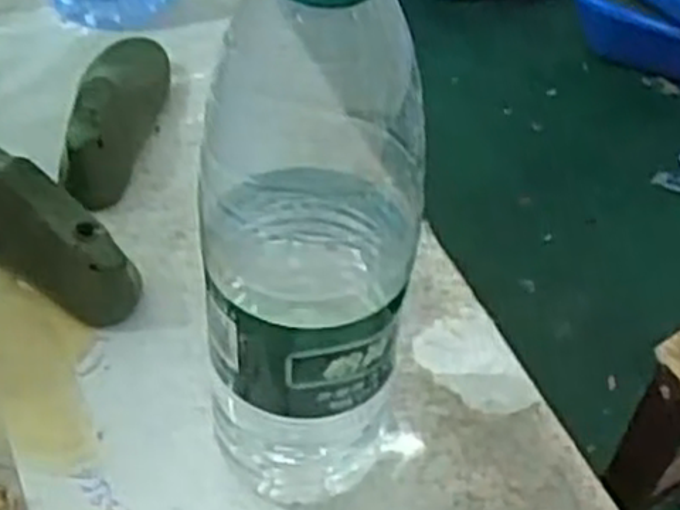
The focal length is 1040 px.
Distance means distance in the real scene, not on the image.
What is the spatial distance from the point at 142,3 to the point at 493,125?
0.894 meters

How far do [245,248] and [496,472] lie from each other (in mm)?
179

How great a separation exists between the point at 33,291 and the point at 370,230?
0.227m

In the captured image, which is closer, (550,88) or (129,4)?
(129,4)

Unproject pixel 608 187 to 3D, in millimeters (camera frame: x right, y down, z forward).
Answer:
(386, -97, 1489)

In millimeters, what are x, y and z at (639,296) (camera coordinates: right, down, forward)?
(404, 56, 1394)

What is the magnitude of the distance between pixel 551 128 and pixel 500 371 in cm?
105.2

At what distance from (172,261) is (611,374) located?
2.692 feet

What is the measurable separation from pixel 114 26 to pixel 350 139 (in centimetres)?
36.8

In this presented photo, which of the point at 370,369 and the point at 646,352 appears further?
the point at 646,352

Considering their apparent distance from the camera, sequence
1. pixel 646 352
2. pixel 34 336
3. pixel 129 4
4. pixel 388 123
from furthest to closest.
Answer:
pixel 646 352 > pixel 129 4 > pixel 34 336 > pixel 388 123

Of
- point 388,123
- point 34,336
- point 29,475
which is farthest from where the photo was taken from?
point 34,336

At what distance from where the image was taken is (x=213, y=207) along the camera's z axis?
18.97 inches

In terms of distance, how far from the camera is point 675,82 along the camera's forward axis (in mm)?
1605

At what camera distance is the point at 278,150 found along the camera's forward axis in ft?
1.495

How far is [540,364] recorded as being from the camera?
131.7cm

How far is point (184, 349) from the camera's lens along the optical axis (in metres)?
0.586

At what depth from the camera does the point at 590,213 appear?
1.470 meters

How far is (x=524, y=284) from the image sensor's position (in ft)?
4.553

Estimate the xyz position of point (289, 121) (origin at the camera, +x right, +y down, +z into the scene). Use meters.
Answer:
(-0.021, -0.056, 0.442)

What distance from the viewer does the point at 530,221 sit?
1470 millimetres

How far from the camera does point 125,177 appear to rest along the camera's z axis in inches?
25.58

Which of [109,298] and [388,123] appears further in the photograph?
[109,298]
